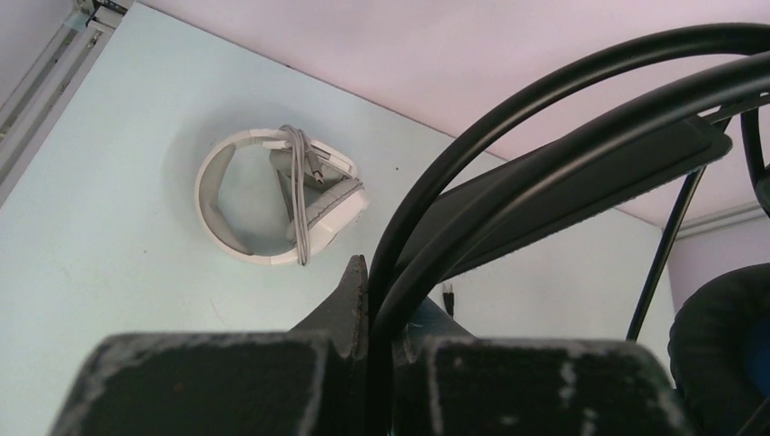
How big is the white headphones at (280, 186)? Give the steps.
Real size ≈ 17.6 cm
Edge pixels: (217, 244), (326, 145)
Apparent size = √((326 − 217)² + (244 − 145)²) = 147 px
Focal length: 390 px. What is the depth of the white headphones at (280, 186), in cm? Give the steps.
Depth = focal length × real size ÷ apparent size = 390 × 17.6 ÷ 147 = 46.7 cm
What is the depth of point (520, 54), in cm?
53.9
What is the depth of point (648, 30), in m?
0.478
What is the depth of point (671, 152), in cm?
7.8
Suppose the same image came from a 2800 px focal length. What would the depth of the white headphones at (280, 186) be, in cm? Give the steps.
Depth = focal length × real size ÷ apparent size = 2800 × 17.6 ÷ 147 = 335.2 cm
